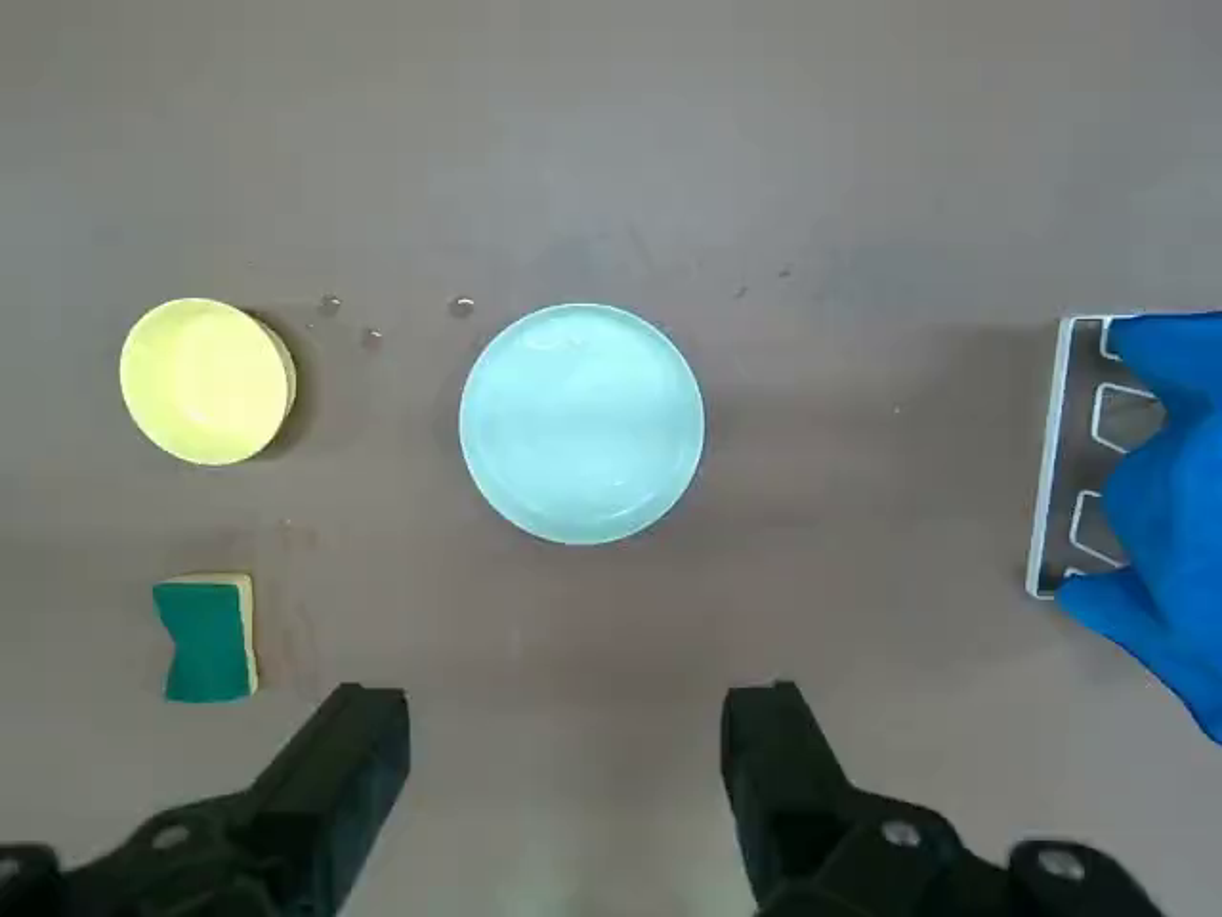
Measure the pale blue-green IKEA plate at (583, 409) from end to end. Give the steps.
Actual size ≈ 18.5 cm
Edge pixels: (459, 424), (703, 424)
Size in pixels = 703 − 459 = 244 px
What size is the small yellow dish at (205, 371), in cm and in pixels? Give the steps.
Actual size ≈ 11.6 cm
Edge pixels: (164, 450), (243, 312)
Size in pixels = √((243 − 164)² + (450 − 312)²) = 159 px
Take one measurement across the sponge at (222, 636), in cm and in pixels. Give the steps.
Actual size ≈ 6.3 cm
Edge pixels: (173, 639), (253, 635)
Size in pixels = √((253 − 173)² + (639 − 635)²) = 80 px
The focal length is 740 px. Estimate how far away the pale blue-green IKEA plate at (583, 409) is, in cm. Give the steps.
Distance = focal length × actual size ÷ size in pixels = 740 × 18.5 ÷ 244 = 56.1 cm
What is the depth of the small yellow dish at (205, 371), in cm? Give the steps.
Distance = focal length × actual size ÷ size in pixels = 740 × 11.6 ÷ 159 = 54.0 cm
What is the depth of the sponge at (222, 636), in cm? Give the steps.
Distance = focal length × actual size ÷ size in pixels = 740 × 6.3 ÷ 80 = 58.3 cm
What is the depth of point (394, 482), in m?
0.59
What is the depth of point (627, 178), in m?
0.54
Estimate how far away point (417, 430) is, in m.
0.58
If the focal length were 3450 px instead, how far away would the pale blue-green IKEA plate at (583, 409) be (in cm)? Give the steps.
Distance = focal length × actual size ÷ size in pixels = 3450 × 18.5 ÷ 244 = 261.6 cm
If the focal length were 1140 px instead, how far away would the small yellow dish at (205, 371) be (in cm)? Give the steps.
Distance = focal length × actual size ÷ size in pixels = 1140 × 11.6 ÷ 159 = 83.2 cm
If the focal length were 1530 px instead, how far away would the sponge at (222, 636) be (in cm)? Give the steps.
Distance = focal length × actual size ÷ size in pixels = 1530 × 6.3 ÷ 80 = 120.5 cm
